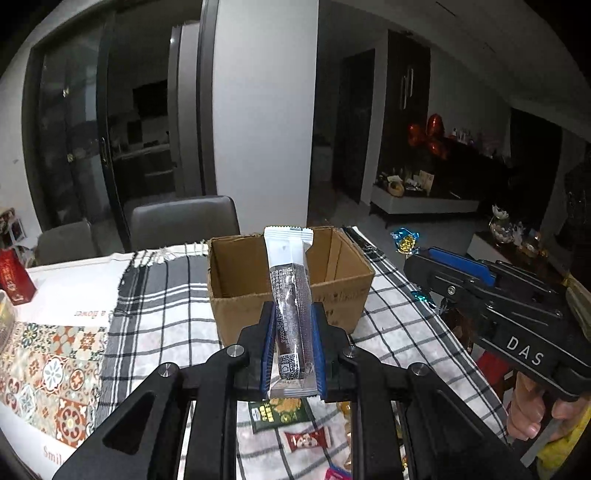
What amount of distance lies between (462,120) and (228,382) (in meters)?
3.696

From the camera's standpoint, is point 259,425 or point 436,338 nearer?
point 259,425

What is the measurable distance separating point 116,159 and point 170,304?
3.308 meters

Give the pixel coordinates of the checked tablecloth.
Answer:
(163, 307)

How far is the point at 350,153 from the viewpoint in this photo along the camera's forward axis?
2859 mm

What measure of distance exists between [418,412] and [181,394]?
79 millimetres

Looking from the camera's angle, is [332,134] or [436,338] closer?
[436,338]

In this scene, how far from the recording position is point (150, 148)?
249.0 cm

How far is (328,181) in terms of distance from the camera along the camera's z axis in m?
3.547

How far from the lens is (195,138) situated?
45.84 inches

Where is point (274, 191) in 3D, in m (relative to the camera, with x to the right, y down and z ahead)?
(-0.115, -0.383, 1.414)

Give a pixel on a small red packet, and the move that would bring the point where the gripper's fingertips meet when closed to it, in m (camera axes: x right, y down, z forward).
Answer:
[308,441], offset (0.021, 0.215, 0.089)

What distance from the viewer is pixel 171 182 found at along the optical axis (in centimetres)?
285.1

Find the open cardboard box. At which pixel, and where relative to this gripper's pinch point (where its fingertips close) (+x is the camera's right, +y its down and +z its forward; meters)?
(246,309), offset (-0.058, 0.038, 0.145)

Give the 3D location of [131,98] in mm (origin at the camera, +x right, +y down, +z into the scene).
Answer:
(-2370, -2240, 2122)

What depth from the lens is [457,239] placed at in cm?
220.1

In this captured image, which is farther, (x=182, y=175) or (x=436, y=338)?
(x=182, y=175)

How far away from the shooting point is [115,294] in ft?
1.412

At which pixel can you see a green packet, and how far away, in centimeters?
(279, 414), 26.0 centimeters

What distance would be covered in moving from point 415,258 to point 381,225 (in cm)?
245.6

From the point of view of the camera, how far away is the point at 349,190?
10.048 feet

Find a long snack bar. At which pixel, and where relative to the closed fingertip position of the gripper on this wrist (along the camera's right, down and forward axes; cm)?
(290,314), offset (-0.1, -0.1, -1.1)
